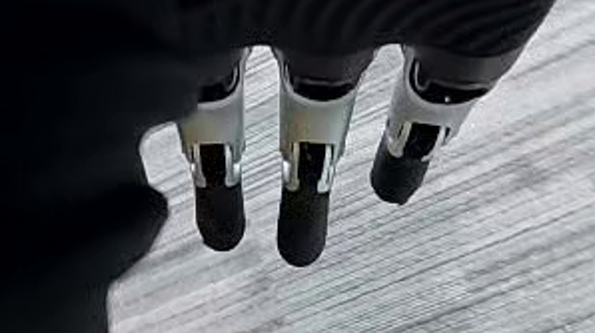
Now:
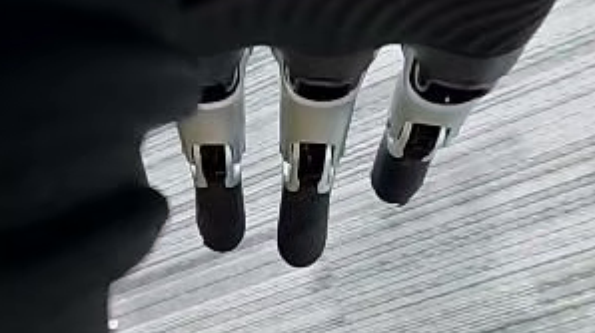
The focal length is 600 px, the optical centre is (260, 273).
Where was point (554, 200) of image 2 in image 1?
[475, 191]
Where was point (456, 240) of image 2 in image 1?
[386, 235]
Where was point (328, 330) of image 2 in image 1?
[269, 331]
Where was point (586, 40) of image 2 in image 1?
hidden
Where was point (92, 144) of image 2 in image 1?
on the gripper
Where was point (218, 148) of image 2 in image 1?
on the gripper
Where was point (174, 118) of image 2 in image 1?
on the gripper
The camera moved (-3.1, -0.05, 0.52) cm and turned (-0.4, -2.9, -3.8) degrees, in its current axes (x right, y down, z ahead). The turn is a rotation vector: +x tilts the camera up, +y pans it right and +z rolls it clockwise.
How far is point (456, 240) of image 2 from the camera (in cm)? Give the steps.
Match in image 1: (386, 235)
Lens distortion: small
Corrected for the turn = (386, 235) rotated by (0.4, 2.9, 3.8) degrees = (421, 240)
Shift in x = 421 - 456 = -35 px
Pixels from centre = 421 - 260 = 161 px
Depth = (focal length * move right - pixels from centre * move ahead) / shift = (600 * (-3.1) - 161 * 0.52) / (-35) = (-1860 - 83.72) / (-35) = -1943.72 / (-35) = 55.5 cm
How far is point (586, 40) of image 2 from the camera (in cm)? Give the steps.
Match in image 1: hidden, so can't triangulate
Estimated depth: about 54.7 cm
